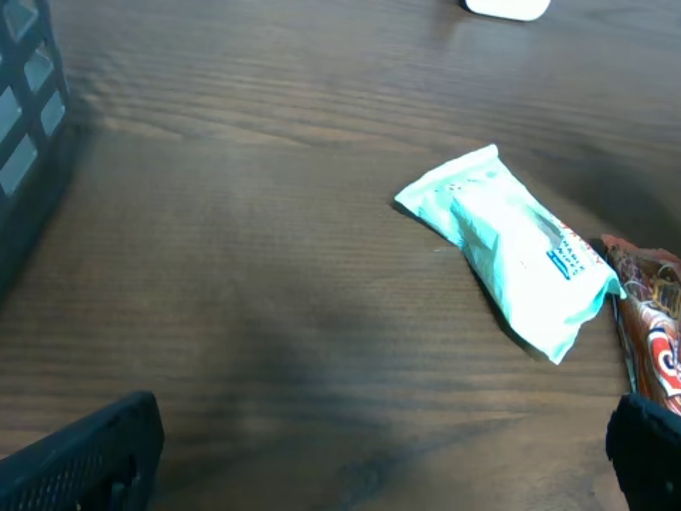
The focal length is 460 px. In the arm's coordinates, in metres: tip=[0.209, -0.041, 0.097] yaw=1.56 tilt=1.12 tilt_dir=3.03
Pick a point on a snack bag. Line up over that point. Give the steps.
Snack bag: pixel (651, 268)
Where the gripper would land: (323, 506)
Error right in the image ~ 0.170 m
Error up in the image ~ 0.119 m
Image right, in the arm's axes = (cos(yaw), sin(yaw)) = (cos(1.56), sin(1.56)) = (0.011, 1.000)
Image up, in the arm's axes = (-sin(yaw), cos(yaw)) = (-1.000, 0.011)
Move = error right * image right + error up * image up = 0.170 * (0.011, 1.000) + 0.119 * (-1.000, 0.011) = (-0.117, 0.171) m
Target = tip + move = (0.209, -0.041) + (-0.117, 0.171) = (0.092, 0.130) m
Length of the move = sqrt((-0.117)**2 + 0.171**2) = 0.207 m
Lined up to begin with (within 0.02 m)? 0.207 >= 0.02, so no
